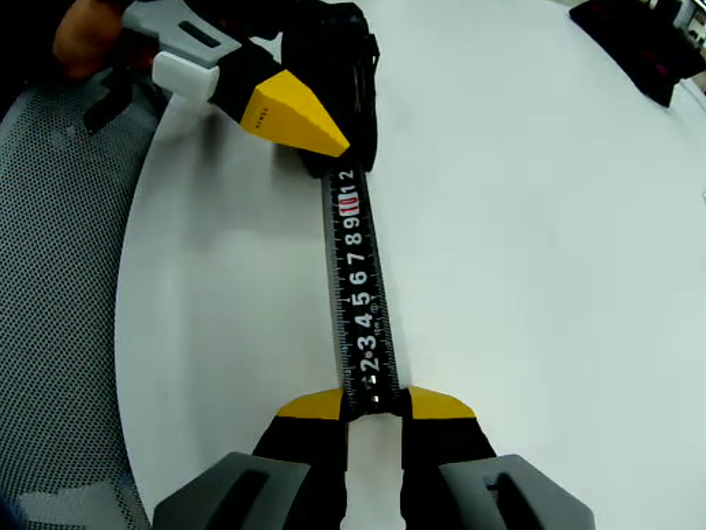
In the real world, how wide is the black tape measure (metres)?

0.023 m

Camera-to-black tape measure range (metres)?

0.115 m

